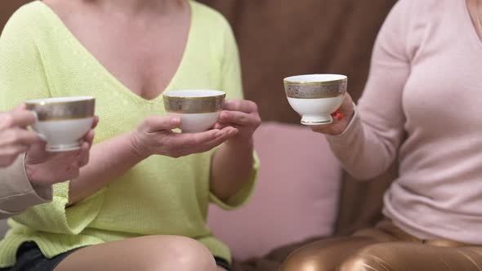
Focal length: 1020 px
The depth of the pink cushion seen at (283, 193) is 7.3 feet.
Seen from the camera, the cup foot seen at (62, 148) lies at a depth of 4.6 feet.
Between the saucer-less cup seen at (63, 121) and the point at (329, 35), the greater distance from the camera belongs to the point at (329, 35).
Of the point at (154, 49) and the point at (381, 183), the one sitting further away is the point at (381, 183).
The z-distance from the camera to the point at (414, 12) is 6.0 feet.
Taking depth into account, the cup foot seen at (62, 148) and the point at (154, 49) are 1.4 feet apart.
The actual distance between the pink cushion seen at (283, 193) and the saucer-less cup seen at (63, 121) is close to 3.0 feet.
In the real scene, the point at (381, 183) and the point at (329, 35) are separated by 1.2 feet, point to point.
